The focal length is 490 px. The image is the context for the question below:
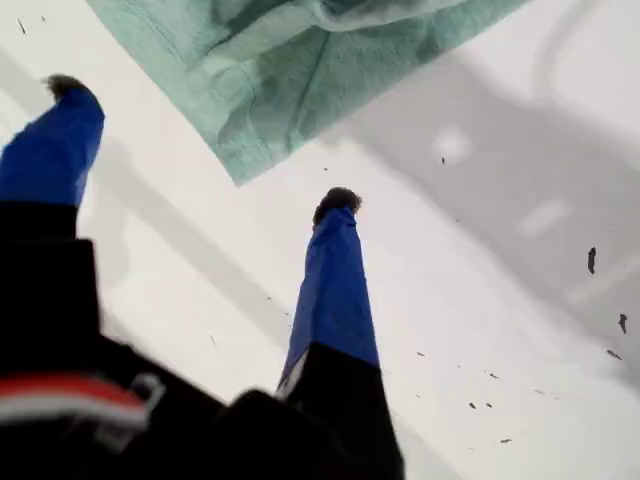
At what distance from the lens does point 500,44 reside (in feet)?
0.541

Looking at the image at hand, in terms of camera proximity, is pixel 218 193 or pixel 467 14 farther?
pixel 218 193

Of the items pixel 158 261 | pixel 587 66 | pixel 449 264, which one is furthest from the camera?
pixel 158 261

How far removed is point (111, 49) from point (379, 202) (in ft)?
0.478

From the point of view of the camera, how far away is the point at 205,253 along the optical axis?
0.952ft

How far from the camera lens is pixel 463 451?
11.27 inches

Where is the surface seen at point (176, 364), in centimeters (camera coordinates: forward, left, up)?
(37.6, 10.7, -9.5)

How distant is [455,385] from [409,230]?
0.097m

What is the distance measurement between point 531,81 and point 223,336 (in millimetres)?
242

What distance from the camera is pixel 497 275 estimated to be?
216 mm

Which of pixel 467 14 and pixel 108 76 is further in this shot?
pixel 108 76

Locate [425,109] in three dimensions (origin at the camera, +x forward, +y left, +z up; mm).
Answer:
(188, -41, 50)

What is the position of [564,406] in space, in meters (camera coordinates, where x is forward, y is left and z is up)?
(0.239, -0.119, -0.080)

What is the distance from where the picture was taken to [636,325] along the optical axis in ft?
0.655

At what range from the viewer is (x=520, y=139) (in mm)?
180

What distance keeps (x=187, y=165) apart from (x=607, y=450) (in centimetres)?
25.4

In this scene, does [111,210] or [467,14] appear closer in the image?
[467,14]

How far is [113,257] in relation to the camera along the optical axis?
0.332 metres

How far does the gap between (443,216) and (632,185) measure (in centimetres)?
6.8

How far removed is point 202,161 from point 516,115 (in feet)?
0.490

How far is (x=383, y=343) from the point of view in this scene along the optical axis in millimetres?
268

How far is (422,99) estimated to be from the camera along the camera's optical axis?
18.6 cm

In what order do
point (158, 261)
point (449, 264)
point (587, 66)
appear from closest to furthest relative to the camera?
point (587, 66) < point (449, 264) < point (158, 261)
